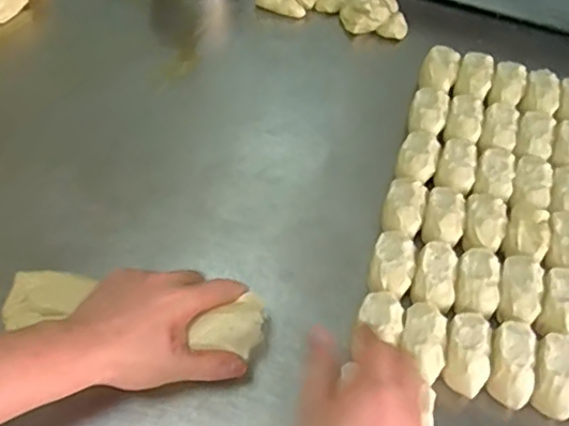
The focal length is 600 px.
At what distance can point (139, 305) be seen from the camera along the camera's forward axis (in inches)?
19.31

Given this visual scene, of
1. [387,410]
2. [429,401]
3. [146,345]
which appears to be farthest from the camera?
[429,401]

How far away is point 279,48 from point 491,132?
1.041 feet

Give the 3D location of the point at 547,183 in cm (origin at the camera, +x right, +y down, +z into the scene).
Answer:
(28.6, -3.2, 67.3)

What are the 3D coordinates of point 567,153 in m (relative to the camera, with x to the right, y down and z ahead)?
(0.321, -0.068, 0.701)

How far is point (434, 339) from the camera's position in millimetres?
555

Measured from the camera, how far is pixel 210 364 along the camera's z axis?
1.623 feet

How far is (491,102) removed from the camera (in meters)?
0.744

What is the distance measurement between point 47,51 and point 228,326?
0.561 metres

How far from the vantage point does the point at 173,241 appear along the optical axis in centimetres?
65.1

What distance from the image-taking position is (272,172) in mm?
723

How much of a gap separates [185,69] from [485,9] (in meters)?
0.436

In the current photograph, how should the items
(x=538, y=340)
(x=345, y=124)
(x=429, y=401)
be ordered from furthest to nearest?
(x=345, y=124) → (x=538, y=340) → (x=429, y=401)

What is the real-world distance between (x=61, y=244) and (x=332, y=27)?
19.42 inches

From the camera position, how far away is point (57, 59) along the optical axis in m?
0.837

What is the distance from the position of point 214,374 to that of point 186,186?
0.271 meters

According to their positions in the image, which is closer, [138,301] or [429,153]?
[138,301]

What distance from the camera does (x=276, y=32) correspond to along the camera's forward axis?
0.872 metres

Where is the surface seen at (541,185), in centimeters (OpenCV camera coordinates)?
(28.0, -3.0, 67.1)

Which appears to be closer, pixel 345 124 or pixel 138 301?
pixel 138 301

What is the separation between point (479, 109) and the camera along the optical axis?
728 millimetres

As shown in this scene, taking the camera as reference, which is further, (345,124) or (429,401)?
(345,124)

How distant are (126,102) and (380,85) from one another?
335mm
